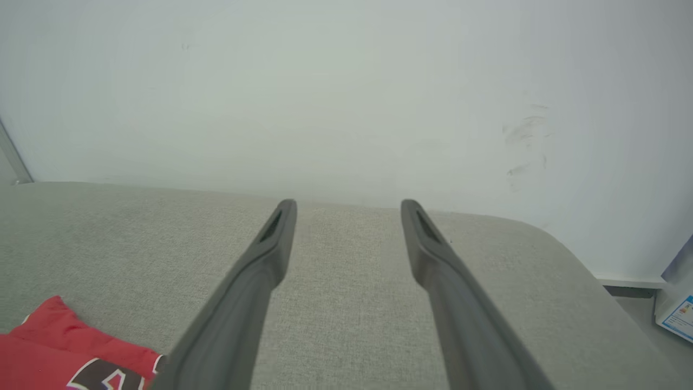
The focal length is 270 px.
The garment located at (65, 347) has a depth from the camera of 216 mm.
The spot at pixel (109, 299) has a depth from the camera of 269 mm.
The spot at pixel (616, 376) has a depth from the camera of 229 mm.
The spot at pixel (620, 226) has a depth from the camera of 633 mm.
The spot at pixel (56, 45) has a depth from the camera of 596 mm.
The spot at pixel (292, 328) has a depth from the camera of 251 mm.
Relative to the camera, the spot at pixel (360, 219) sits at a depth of 437 mm.
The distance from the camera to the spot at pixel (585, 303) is 304 mm.
